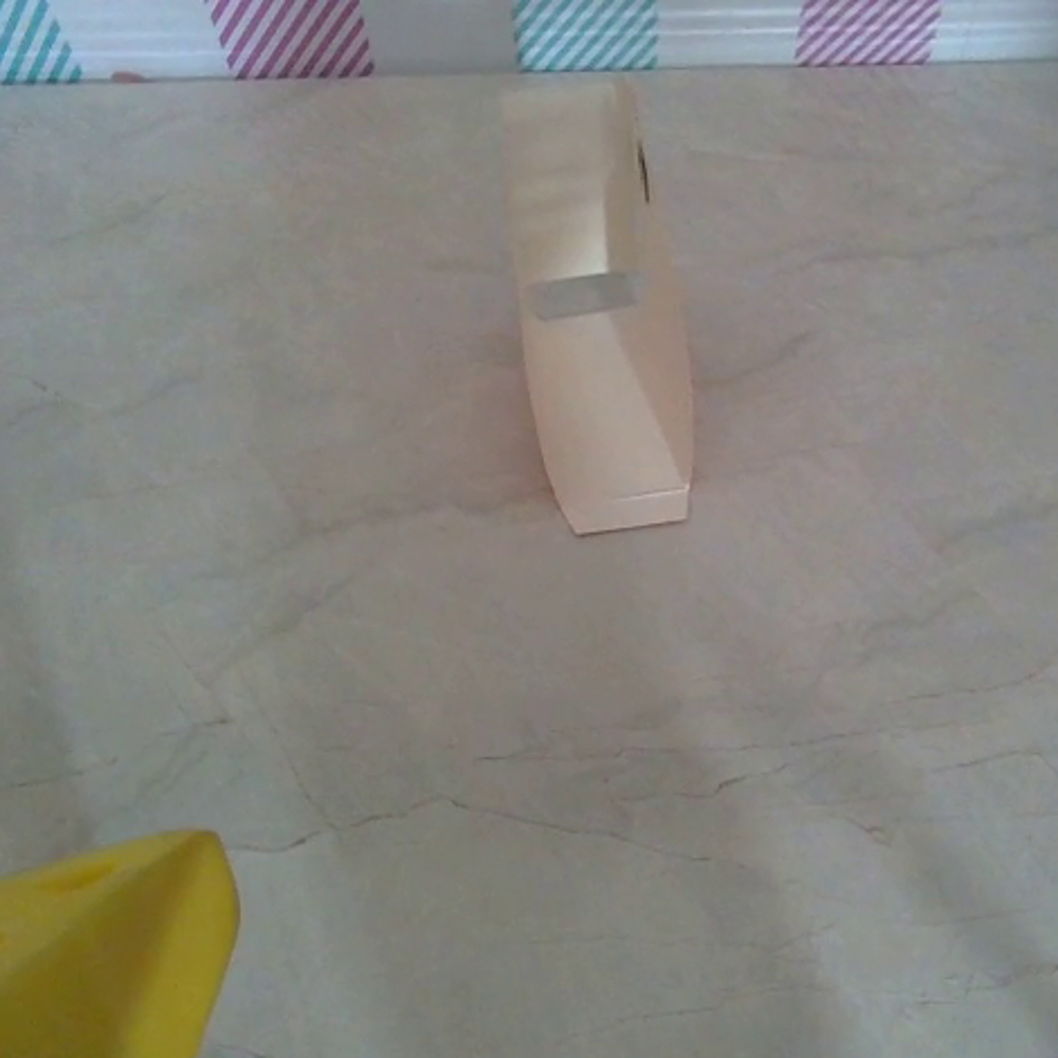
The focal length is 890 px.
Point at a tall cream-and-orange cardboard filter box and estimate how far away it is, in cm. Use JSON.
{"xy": [605, 338], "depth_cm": 31.4}
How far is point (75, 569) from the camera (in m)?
0.34
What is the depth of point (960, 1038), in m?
0.25
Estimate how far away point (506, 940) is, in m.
0.27
